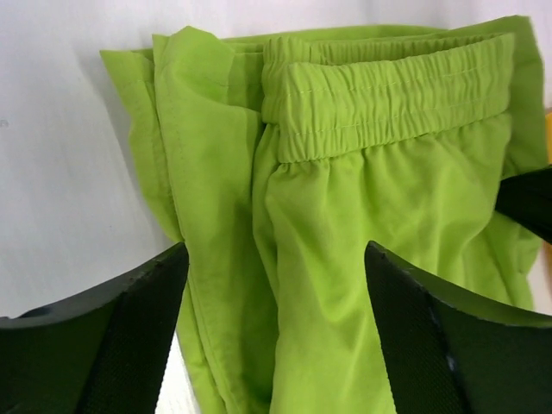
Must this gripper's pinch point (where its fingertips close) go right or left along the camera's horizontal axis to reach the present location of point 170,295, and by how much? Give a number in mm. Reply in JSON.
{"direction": "left", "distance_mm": 42}

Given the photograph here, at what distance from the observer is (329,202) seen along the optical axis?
174 millimetres

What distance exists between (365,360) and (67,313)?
15.6 centimetres

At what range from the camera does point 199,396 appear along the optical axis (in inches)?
7.39

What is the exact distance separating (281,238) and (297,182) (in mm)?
29

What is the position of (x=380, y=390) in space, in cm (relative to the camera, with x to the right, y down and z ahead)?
(5.3, 10.0, 19.7)

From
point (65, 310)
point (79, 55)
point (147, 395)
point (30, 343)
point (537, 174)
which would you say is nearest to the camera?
point (30, 343)

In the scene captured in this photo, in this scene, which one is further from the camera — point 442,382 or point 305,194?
point 305,194

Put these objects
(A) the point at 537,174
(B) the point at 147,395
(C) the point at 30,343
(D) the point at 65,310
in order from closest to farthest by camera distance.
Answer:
1. (C) the point at 30,343
2. (D) the point at 65,310
3. (B) the point at 147,395
4. (A) the point at 537,174

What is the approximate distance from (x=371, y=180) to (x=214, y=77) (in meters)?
0.103

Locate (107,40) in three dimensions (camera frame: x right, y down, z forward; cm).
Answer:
(-8.9, -8.6, 16.5)

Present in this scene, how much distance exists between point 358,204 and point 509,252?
0.513 ft

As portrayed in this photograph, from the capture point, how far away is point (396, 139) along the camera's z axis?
0.193 meters

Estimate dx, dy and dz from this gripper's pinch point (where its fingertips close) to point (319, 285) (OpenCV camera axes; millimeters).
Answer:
(18, 18, 22)

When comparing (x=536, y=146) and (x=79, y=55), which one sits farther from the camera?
(x=536, y=146)

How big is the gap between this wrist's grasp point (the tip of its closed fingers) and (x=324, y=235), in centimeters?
2.8

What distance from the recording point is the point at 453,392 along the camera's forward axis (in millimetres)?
78

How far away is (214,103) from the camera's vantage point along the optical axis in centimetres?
17.2

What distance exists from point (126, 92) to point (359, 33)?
6.06 inches

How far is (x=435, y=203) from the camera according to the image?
197mm

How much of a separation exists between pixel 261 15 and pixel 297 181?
0.369 feet

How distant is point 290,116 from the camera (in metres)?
0.166

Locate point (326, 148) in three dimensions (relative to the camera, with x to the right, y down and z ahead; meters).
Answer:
(0.020, -0.033, 0.171)

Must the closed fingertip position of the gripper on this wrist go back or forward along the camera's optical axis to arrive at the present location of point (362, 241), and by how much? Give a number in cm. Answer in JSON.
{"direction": "forward", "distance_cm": 3.8}

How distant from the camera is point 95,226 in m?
0.165

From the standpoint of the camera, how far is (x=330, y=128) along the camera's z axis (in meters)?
0.172

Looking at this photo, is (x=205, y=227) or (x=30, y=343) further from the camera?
(x=205, y=227)
